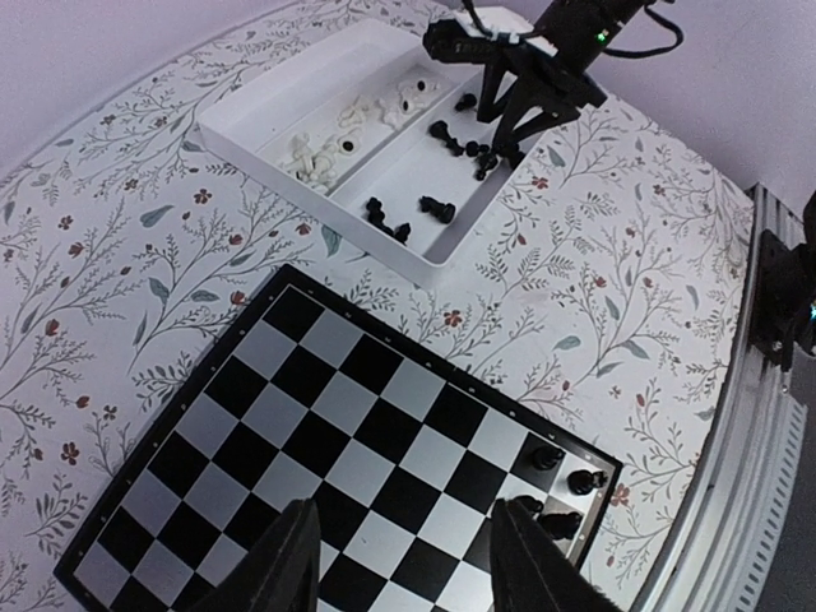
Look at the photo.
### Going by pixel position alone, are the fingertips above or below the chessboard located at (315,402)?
below

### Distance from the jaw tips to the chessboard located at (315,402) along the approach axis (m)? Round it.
0.15 m

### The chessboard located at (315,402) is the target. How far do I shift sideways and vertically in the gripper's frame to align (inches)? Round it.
2 in to the left; 3 in down

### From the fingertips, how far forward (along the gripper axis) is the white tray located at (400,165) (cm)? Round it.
34 cm

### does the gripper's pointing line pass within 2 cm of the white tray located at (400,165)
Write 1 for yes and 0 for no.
0

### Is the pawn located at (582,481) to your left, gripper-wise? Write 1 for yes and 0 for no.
0

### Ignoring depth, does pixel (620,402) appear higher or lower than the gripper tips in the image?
higher

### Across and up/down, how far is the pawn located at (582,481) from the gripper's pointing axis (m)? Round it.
0.11 m to the right; 0.13 m down

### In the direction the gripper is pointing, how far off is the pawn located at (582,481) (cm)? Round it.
11 cm

